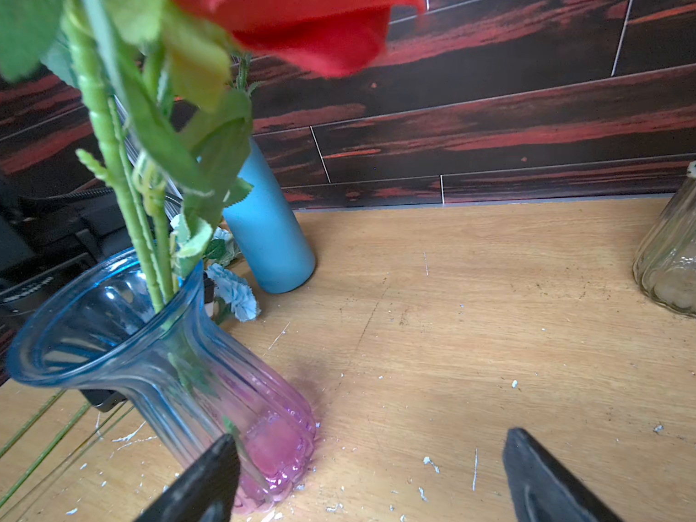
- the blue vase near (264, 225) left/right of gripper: left
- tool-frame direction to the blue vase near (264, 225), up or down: down
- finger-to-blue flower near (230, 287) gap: 33.7 centimeters
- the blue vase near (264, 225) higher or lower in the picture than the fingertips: higher
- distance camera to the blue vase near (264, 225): 42.8 centimeters
